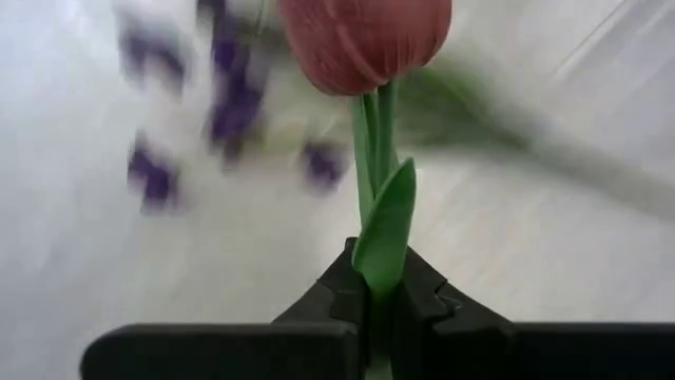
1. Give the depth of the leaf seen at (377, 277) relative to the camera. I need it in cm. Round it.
8 cm
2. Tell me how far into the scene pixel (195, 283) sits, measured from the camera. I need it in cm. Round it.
17 cm
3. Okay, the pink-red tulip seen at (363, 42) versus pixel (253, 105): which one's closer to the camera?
the pink-red tulip seen at (363, 42)
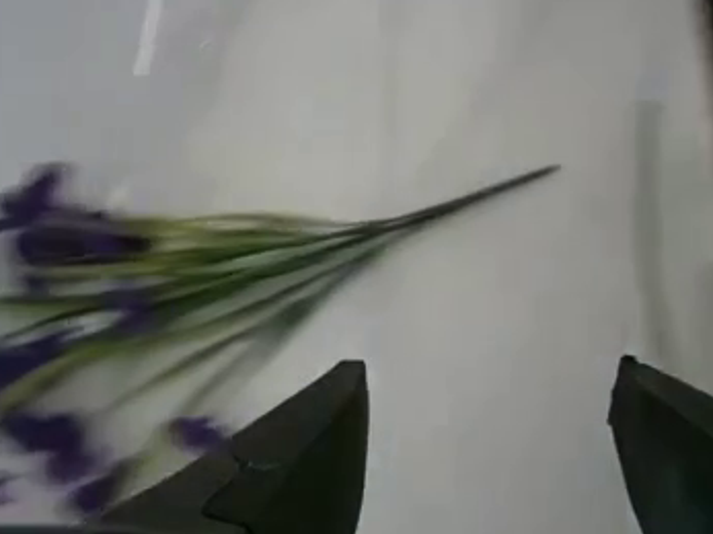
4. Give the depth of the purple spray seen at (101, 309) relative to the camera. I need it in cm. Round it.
32 cm
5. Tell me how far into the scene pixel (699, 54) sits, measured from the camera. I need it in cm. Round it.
49 cm
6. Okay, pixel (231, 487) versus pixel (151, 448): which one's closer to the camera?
pixel (231, 487)
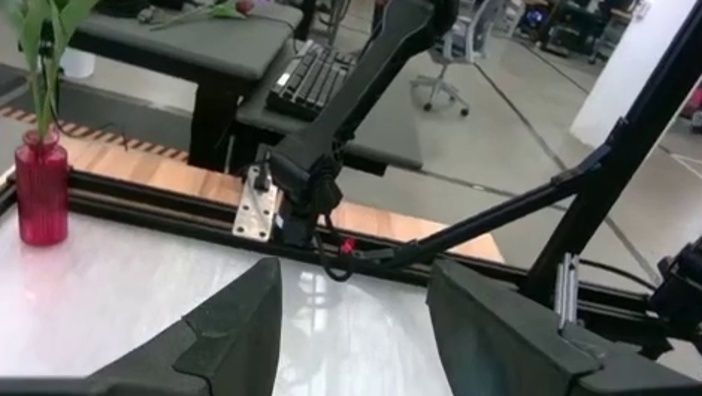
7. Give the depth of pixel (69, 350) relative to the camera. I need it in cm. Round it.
44 cm
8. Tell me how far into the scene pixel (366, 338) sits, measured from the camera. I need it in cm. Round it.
58 cm
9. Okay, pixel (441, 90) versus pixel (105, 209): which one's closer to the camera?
pixel (105, 209)
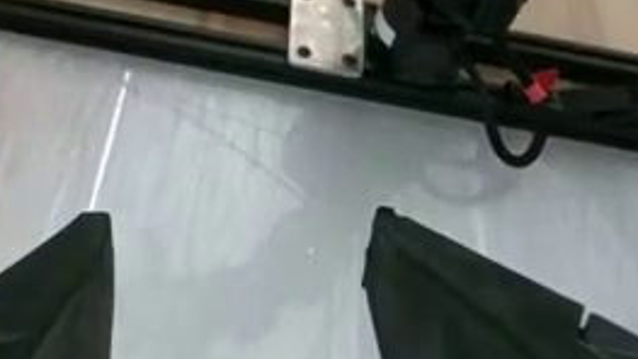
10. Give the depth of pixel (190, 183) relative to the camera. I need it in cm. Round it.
46 cm
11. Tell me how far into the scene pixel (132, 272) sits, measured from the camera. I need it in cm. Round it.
42 cm
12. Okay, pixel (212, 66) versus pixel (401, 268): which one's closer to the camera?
pixel (401, 268)
